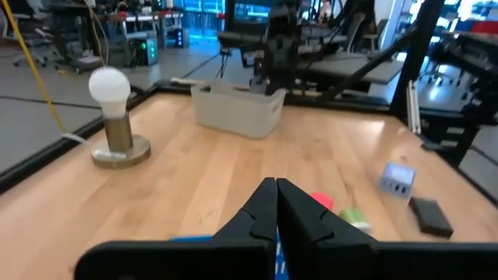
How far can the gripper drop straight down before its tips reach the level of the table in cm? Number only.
18.5
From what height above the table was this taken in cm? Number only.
25.3
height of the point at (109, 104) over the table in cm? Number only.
10.4
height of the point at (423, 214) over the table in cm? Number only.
1.8
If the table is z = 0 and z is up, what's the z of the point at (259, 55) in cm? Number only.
15.7
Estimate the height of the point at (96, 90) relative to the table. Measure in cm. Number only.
12.6
